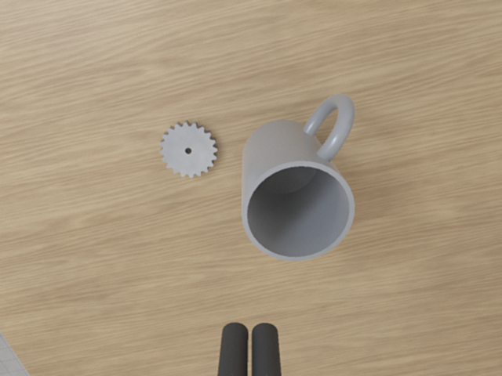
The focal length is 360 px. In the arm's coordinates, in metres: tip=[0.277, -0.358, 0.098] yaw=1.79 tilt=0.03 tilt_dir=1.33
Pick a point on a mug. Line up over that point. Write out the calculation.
Mug: at (297, 195)
Going straight down, the gripper lands at: (246, 199)
Gap right in the image ≈ 0.043 m
Gap up in the image ≈ -0.037 m
Image right, in the arm's axes = (cos(yaw), sin(yaw)) = (cos(1.79), sin(1.79)) = (-0.217, 0.976)
Image up, in the arm's axes = (-sin(yaw), cos(yaw)) = (-0.976, -0.217)
Move = gap right * image right + gap up * image up = 0.043 * (-0.217, 0.976) + (-0.037) * (-0.976, -0.217) = (0.027, 0.050) m
Goal = tip + move = (0.277, -0.358) + (0.027, 0.050) = (0.304, -0.308) m
Length of the move = sqrt(0.027^2 + 0.050^2) = 0.057 m
Lined up before moving (within 0.02 m)? 0.057 >= 0.02, so no
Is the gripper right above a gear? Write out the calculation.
Gear: at (193, 141)
Going straight down, the gripper lands at: (246, 199)
Gap right in the image ≈ -0.041 m
Gap up in the image ≈ 0.008 m
Image right, in the arm's axes = (cos(yaw), sin(yaw)) = (cos(1.79), sin(1.79)) = (-0.217, 0.976)
Image up, in the arm's axes = (-sin(yaw), cos(yaw)) = (-0.976, -0.217)
Move = gap right * image right + gap up * image up = -0.041 * (-0.217, 0.976) + 0.008 * (-0.976, -0.217) = (0.001, -0.042) m
Goal = tip + move = (0.277, -0.358) + (0.001, -0.042) = (0.278, -0.400) m
Length of the move = sqrt(0.001^2 + (-0.042)^2) = 0.042 m
Lined up (within 0.02 m)? 0.042 >= 0.02, so no
